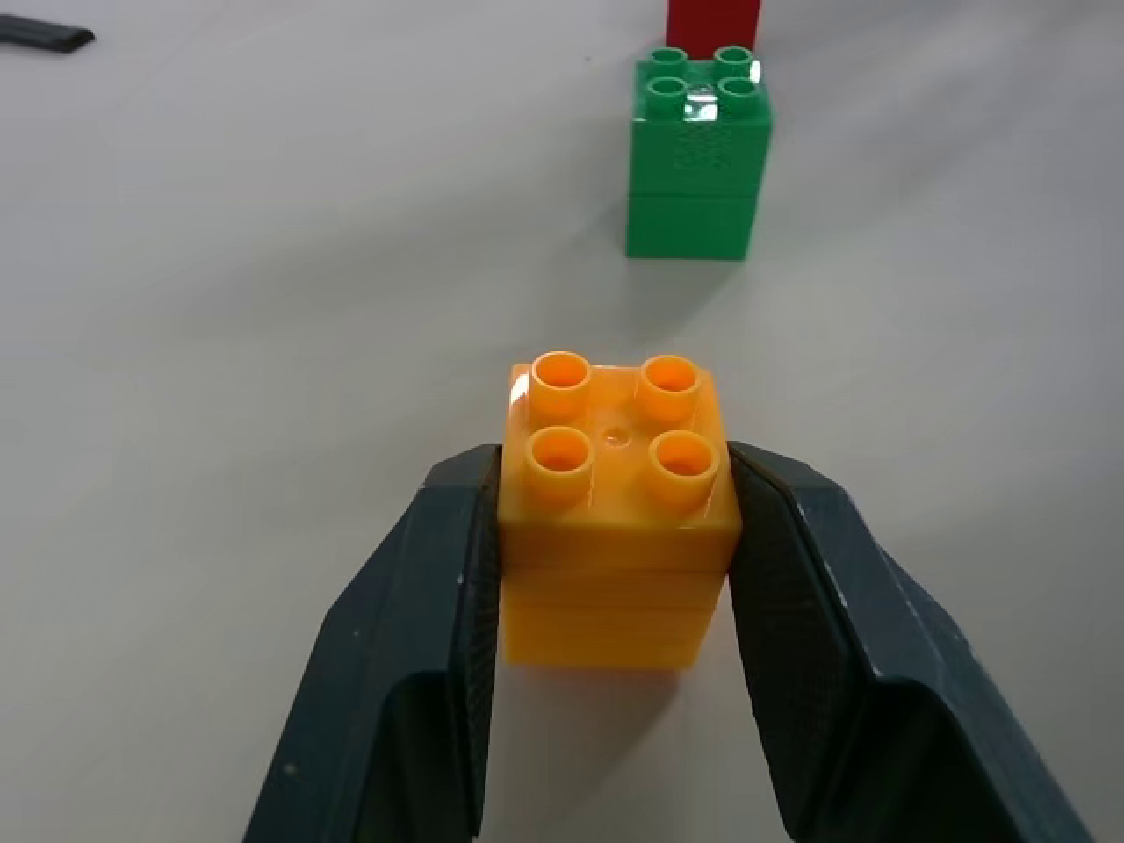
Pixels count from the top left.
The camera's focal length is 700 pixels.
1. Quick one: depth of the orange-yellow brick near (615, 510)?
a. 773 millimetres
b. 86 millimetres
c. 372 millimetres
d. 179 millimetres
b. 86 millimetres
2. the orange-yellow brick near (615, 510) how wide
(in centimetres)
3.0 centimetres
